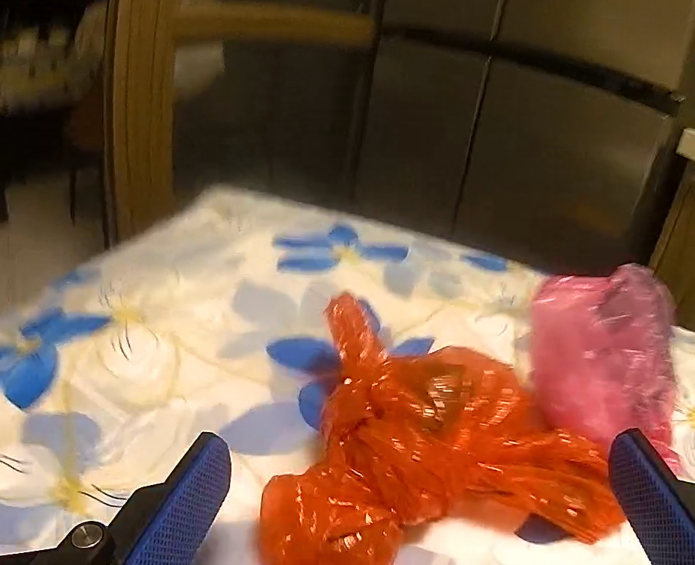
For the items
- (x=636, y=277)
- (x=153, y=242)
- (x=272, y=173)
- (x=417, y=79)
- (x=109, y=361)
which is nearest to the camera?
(x=636, y=277)

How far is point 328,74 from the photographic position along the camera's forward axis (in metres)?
1.120

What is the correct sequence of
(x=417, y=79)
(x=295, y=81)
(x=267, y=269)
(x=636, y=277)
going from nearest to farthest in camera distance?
(x=636, y=277)
(x=267, y=269)
(x=417, y=79)
(x=295, y=81)

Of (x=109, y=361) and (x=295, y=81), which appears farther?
(x=295, y=81)

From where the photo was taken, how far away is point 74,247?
1570 millimetres

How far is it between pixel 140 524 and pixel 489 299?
0.282 metres

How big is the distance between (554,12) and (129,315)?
0.792 meters

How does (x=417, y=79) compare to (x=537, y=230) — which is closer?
(x=537, y=230)

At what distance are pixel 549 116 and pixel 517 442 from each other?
728 millimetres

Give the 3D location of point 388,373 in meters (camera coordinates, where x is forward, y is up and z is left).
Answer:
(0.155, -0.031, -0.014)

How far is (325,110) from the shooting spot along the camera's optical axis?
1.187 m

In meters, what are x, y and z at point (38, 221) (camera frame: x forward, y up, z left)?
(1.722, 0.289, 1.400)

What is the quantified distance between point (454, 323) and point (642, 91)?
23.19 inches

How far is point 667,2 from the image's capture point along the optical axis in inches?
19.16

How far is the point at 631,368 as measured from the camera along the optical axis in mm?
168

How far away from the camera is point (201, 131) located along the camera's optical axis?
98.5 centimetres

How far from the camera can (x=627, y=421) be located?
0.530 feet

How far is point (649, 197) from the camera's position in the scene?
650 millimetres

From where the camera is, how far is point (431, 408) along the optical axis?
0.473ft

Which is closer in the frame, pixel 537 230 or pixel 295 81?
pixel 537 230

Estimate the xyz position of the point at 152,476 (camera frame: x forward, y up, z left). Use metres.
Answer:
(0.158, -0.073, 0.079)

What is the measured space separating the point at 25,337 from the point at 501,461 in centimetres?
26.2

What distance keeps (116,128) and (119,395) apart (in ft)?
2.603
